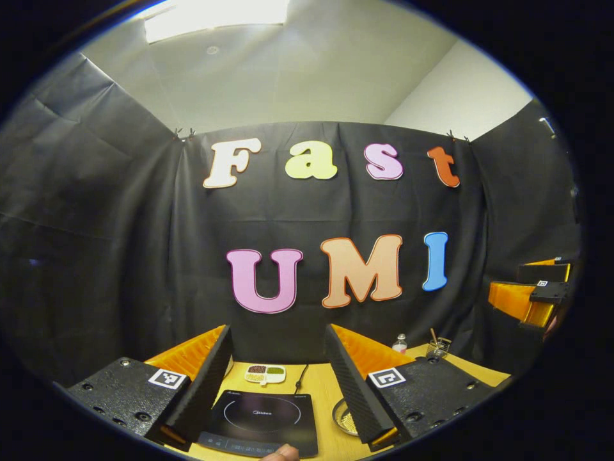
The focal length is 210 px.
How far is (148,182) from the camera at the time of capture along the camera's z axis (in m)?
0.662

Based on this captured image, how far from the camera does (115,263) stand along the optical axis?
1.491 ft

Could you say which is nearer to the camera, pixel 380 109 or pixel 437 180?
pixel 437 180

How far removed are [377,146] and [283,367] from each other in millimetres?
1188

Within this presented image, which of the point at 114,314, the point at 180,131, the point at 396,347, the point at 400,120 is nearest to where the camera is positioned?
the point at 114,314

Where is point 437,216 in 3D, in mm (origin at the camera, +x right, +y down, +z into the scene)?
(616, -74, 811)

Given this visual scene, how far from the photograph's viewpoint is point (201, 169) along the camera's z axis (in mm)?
843

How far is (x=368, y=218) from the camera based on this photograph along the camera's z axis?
795mm

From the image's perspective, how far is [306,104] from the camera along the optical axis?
1.897m

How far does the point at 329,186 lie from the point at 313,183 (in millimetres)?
64

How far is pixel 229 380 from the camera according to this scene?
1.688ft

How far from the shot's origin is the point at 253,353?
2.238ft

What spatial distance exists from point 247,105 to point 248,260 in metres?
2.053

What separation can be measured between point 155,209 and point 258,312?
2.188 ft

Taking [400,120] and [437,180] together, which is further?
[400,120]

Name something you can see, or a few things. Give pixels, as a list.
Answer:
- glass jar [437, 348]
- pot [344, 419]
- black induction cooktop [259, 415]

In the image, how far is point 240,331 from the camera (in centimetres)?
69.4

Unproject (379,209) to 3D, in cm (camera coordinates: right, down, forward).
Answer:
(30.2, -10.0, 80.6)
